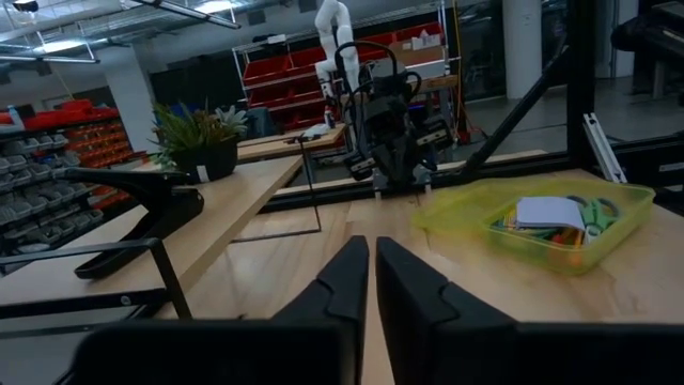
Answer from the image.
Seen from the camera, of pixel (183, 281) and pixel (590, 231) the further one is pixel (590, 231).
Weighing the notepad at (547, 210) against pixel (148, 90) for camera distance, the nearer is the notepad at (547, 210).
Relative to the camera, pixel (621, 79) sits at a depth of 4.65 metres.
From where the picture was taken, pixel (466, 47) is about 4.54 metres away.
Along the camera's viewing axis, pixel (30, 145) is 3.18 metres out.
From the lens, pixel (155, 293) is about 0.23 metres away.
